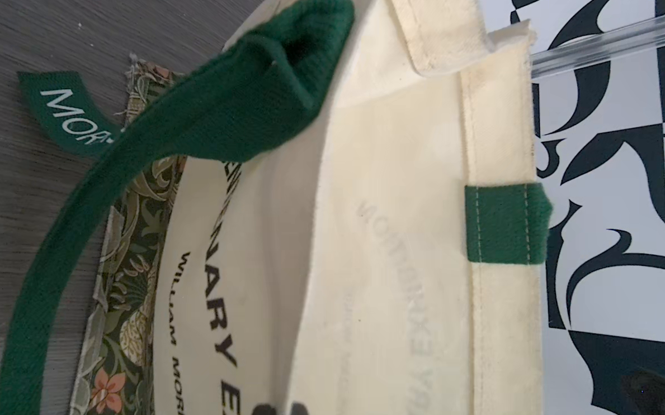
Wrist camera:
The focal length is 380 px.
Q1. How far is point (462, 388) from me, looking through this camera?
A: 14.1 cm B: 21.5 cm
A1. B

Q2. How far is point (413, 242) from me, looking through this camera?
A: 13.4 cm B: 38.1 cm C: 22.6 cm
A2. C

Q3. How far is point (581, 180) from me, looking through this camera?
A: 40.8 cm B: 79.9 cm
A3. B

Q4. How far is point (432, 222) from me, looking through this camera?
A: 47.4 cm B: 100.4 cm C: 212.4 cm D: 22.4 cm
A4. D

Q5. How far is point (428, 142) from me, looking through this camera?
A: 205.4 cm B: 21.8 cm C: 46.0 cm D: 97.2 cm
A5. B

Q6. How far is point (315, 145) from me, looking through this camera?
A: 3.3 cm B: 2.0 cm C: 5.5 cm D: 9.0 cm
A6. D

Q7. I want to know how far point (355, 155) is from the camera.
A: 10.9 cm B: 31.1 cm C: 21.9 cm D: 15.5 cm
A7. C

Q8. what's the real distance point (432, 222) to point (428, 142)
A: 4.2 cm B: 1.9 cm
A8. A

